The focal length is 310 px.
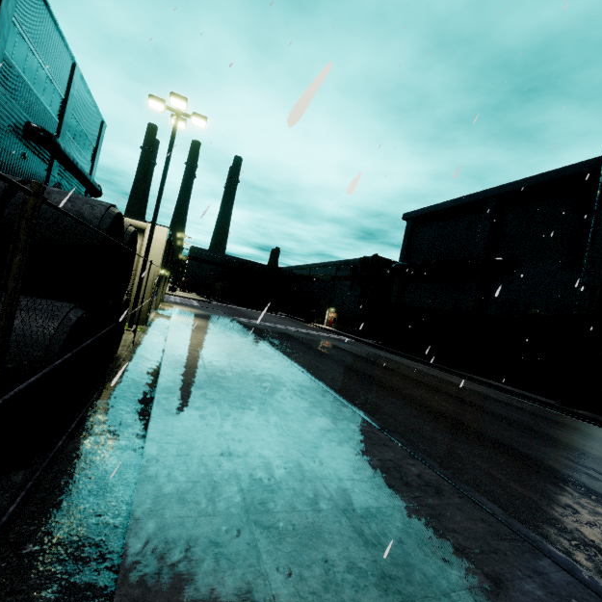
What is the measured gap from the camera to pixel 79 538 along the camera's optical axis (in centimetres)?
300

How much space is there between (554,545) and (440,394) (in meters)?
10.5

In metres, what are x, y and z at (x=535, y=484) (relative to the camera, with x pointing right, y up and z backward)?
(5.14, -4.04, -6.84)

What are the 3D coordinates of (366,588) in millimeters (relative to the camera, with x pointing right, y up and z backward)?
(626, -2749, -2978)

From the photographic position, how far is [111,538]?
3.10m

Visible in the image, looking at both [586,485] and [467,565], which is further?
[586,485]

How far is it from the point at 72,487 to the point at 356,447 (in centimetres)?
459

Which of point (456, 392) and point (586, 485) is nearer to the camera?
point (586, 485)

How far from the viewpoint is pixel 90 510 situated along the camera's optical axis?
336cm

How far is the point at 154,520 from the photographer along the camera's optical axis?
3218 millimetres

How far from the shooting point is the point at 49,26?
16.6 meters

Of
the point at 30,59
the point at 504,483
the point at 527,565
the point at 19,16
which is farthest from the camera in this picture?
the point at 30,59

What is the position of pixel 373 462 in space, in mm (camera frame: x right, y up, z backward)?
(1306, -2929, -5612)

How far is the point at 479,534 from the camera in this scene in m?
4.20

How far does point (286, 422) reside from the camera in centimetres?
661

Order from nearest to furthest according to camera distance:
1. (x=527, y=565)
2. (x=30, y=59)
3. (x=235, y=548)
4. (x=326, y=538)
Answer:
(x=235, y=548) → (x=326, y=538) → (x=527, y=565) → (x=30, y=59)

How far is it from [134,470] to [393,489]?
151 inches

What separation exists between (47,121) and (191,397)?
21792 millimetres

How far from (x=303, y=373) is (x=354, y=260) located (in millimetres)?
35545

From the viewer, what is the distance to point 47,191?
15.7ft

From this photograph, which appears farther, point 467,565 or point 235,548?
point 467,565

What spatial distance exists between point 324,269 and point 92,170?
3630 cm

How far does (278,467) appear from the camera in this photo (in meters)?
4.76
